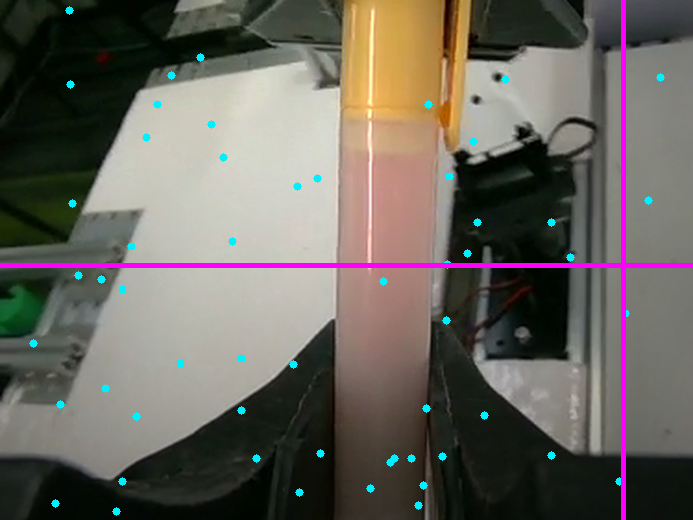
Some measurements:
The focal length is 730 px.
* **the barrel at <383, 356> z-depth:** 11.0 centimeters
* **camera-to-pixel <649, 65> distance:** 68.8 centimeters
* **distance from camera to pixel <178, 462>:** 7.9 centimeters
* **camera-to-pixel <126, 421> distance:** 70.1 centimeters
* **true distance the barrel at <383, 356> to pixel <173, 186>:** 78.9 centimeters
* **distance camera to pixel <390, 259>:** 10.7 centimeters
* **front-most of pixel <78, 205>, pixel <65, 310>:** pixel <65, 310>
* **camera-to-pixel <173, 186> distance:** 86.5 centimeters
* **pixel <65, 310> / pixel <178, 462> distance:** 79.1 centimeters
